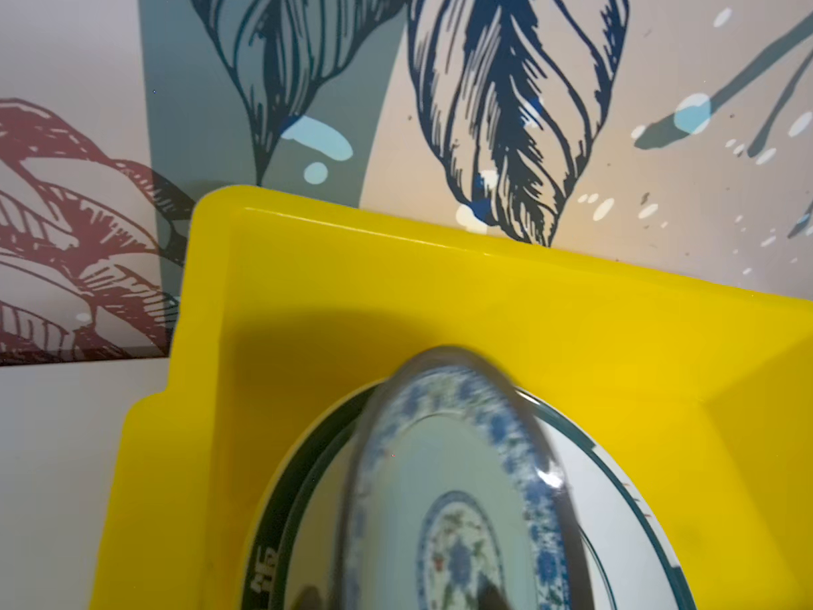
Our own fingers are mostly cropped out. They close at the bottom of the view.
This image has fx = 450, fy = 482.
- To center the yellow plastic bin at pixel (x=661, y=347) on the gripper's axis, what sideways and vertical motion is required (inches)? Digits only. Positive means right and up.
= [6.2, -1.2]
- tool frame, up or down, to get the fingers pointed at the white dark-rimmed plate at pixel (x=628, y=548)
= down
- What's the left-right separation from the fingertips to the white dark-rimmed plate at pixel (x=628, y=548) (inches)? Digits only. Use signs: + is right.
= 4.3
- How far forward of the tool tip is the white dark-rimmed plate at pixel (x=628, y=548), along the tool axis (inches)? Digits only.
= 3.5
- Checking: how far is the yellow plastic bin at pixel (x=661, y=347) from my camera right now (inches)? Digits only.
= 10.5
